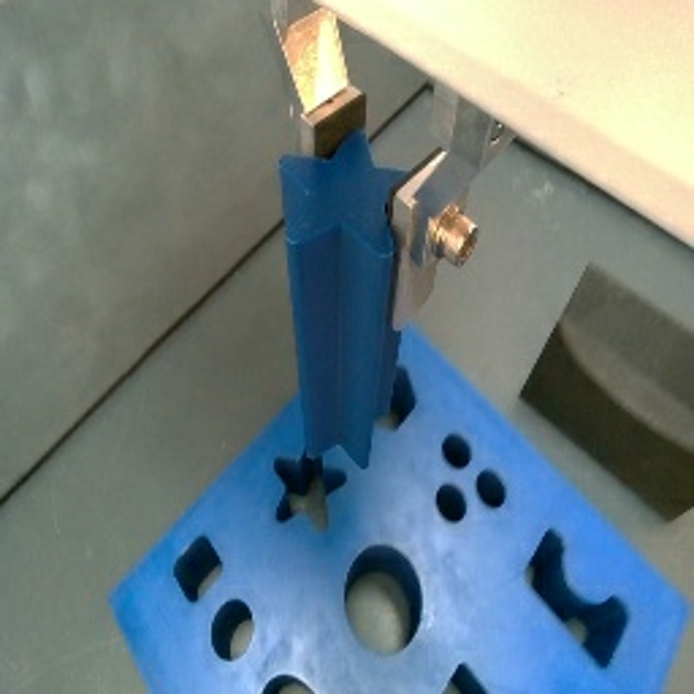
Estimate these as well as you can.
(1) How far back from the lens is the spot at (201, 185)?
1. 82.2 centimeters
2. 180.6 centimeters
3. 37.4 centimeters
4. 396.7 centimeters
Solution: 3
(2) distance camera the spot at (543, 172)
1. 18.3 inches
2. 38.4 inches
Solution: 1
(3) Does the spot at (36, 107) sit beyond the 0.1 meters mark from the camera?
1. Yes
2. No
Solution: 1
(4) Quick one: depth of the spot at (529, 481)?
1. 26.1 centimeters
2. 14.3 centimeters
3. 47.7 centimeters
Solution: 1
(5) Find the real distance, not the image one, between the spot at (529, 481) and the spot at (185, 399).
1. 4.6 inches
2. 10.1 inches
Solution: 2
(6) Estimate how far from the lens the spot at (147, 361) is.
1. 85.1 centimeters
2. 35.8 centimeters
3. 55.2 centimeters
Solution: 2
